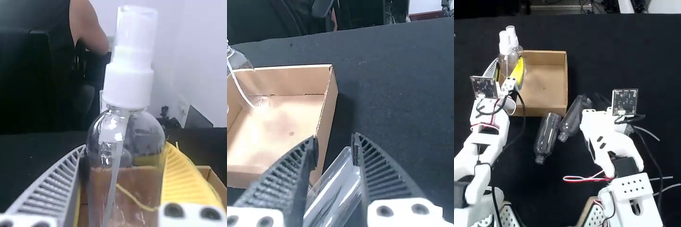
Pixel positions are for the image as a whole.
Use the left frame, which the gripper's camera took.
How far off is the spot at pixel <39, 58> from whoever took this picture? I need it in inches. Approximately 21.4 in
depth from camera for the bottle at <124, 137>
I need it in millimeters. Approximately 101 mm
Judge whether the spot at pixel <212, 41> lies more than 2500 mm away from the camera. Nope
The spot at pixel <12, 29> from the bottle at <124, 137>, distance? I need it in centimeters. Approximately 51.1 cm
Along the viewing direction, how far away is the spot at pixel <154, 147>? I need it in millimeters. Approximately 104 mm
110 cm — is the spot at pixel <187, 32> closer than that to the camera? Nope
